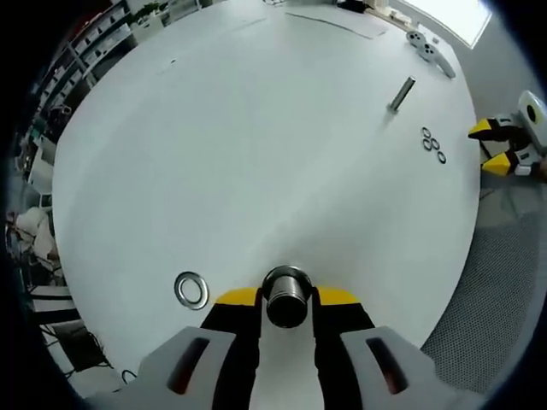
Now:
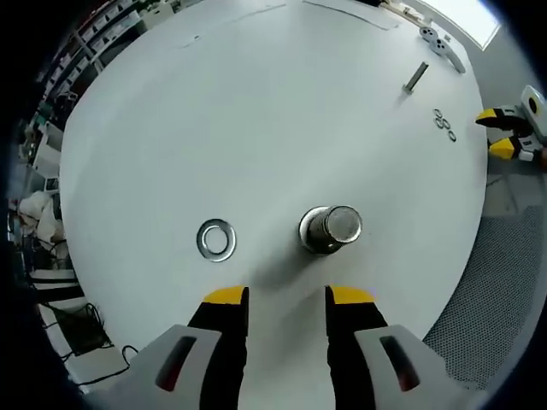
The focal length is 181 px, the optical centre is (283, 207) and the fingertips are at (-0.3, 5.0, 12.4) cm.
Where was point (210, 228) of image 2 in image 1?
[184, 280]
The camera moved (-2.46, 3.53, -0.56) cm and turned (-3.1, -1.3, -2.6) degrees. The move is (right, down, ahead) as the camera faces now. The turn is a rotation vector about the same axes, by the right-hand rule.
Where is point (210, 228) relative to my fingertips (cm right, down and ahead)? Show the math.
Match in image 1: (184, 280)
Lens distortion: too large to triangulate
Estimated depth ≈ 14.8 cm
Right of the camera ≈ -6.4 cm
Down from the camera ≈ 1.8 cm
From the fingertips = (right, down, depth) - fingertips = (-6.4, 1.8, 14.8) - (-0.3, 5.0, 12.4) = (-6.1, -3.2, 2.4) cm
Between the fingers? no
